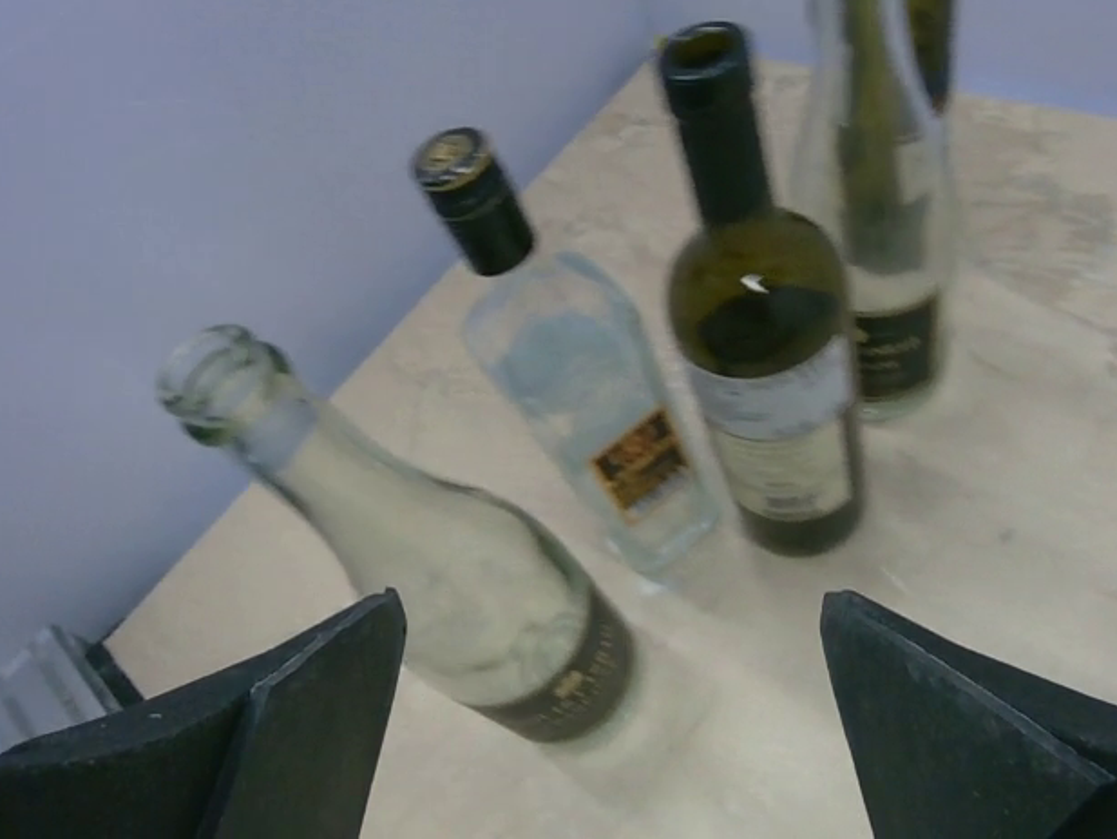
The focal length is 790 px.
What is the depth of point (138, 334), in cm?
53.9
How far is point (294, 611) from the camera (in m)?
0.524
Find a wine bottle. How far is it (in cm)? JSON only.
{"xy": [755, 278], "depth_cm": 28.5}
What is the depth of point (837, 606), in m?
0.140
